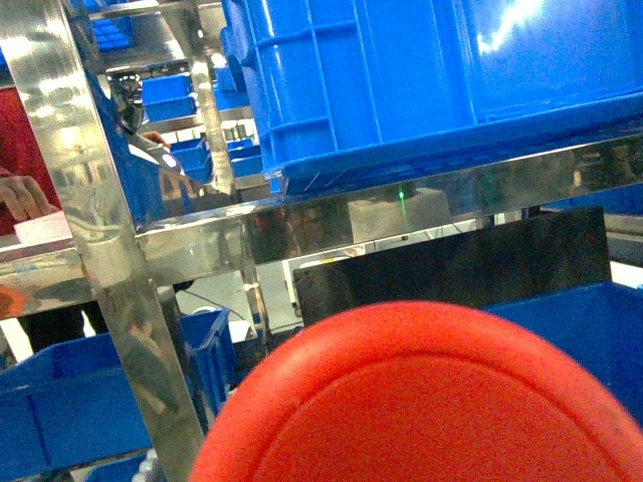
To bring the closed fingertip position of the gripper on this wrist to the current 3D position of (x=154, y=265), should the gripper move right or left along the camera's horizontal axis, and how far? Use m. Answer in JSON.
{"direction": "left", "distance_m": 0.121}

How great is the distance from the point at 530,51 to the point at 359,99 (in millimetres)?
132

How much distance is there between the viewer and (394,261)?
605mm

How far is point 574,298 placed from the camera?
61.5 centimetres

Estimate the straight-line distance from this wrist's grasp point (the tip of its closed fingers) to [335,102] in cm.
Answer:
21.5

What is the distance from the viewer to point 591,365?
630mm

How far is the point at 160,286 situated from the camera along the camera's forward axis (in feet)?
0.849

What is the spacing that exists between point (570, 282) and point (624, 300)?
2.90 inches

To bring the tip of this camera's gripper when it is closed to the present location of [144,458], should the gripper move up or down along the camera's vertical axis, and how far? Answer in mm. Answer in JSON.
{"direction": "down", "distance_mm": 376}

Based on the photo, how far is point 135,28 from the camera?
79.9cm

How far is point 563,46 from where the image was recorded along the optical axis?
294mm

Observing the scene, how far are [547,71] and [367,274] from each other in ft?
1.200

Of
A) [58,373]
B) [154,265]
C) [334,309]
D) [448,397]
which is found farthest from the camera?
[58,373]

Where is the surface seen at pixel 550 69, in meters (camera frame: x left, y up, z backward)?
(-0.159, 0.130, -0.294)

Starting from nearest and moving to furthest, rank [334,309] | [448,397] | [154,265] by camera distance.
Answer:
[448,397] → [154,265] → [334,309]

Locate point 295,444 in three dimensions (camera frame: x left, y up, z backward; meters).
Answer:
(0.008, -0.044, -0.091)

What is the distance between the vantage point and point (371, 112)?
0.280 meters

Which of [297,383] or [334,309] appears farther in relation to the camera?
[334,309]

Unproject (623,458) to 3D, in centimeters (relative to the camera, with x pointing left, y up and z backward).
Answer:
(-6.2, -4.4, -8.5)

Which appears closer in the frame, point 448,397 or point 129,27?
point 448,397

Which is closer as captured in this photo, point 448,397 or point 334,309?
point 448,397

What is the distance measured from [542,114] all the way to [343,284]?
37.9cm

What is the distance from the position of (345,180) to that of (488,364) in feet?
0.787

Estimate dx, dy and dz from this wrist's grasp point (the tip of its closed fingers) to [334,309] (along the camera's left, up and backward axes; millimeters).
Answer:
(4, -69, -503)

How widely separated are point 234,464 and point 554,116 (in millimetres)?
300

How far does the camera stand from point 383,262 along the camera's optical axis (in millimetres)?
604

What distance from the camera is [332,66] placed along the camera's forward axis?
27.5 centimetres
